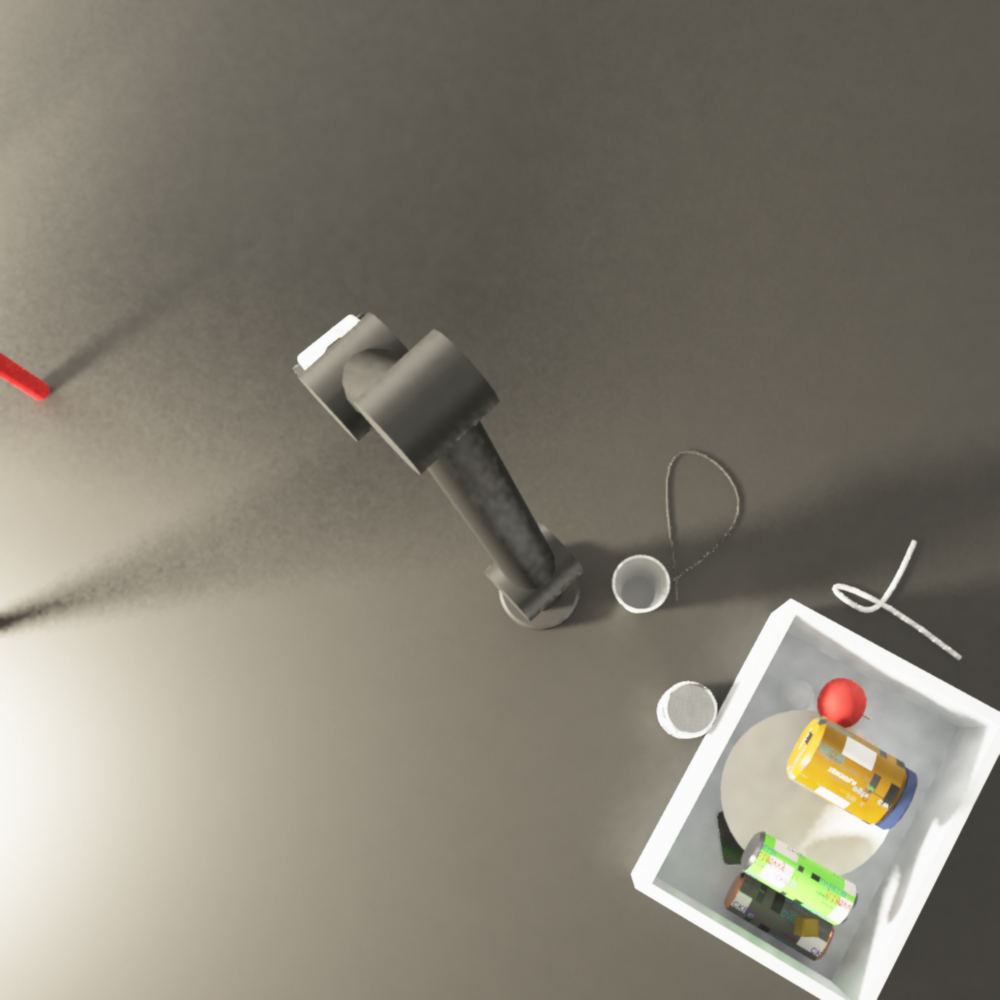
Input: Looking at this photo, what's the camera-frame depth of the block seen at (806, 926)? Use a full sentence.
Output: The camera is separated from the block seen at (806, 926) by 1.53 metres.
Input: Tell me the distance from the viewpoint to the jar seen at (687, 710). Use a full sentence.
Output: The camera is separated from the jar seen at (687, 710) by 1.54 metres.
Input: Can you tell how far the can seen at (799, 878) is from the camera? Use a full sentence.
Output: The estimated depth of the can seen at (799, 878) from the camera is 1.46 metres.
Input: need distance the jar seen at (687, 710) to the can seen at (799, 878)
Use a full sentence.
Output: As the crow flies, the jar seen at (687, 710) to the can seen at (799, 878) is 0.24 metres.
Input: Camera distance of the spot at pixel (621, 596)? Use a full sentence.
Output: The scene depth at the spot at pixel (621, 596) is 1.71 metres.
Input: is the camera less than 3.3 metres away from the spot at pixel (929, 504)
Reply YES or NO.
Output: YES.
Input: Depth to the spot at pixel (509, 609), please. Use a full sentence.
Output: The scene depth at the spot at pixel (509, 609) is 1.69 metres.
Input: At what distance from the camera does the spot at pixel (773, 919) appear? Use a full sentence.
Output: The spot at pixel (773, 919) lies at roughly 1.56 metres from the camera.
